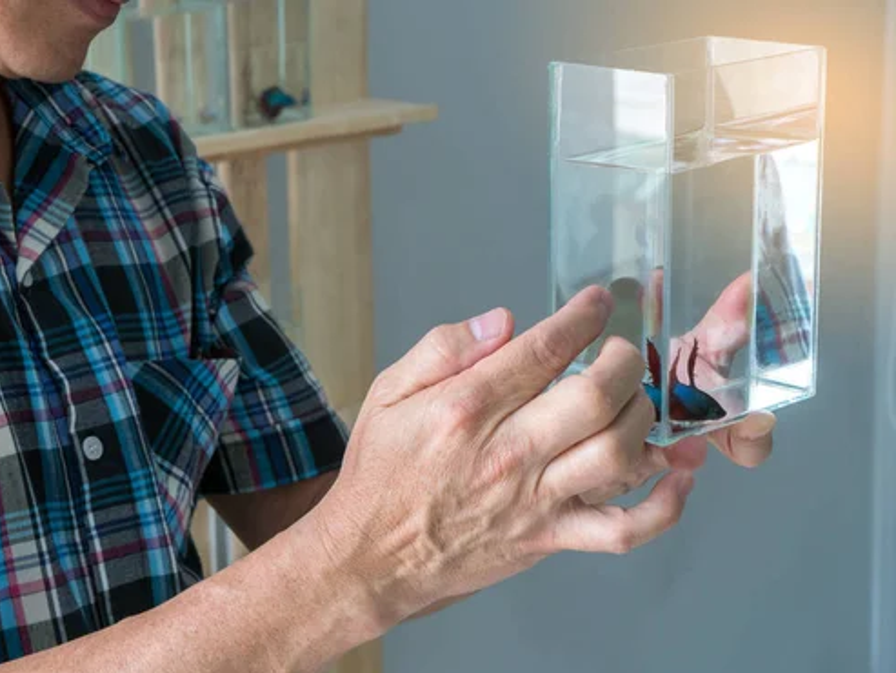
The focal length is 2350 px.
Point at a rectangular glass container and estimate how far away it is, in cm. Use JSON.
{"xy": [696, 219], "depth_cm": 129.3}
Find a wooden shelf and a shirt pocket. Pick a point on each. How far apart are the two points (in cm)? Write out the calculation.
Wooden shelf: at (318, 128), depth ~ 191.0 cm
Shirt pocket: at (184, 415), depth ~ 148.9 cm
Gap in the image plane ~ 23.8 cm
Depth gap = 191.0 - 148.9 = 42.1 cm
Straight-line distance = sqrt(gap in the image plane**2 + depth gap**2) = sqrt(23.8**2 + 42.1**2) = 48.4 cm
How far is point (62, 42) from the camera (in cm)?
135.6
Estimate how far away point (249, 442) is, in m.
1.55
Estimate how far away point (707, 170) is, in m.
1.29
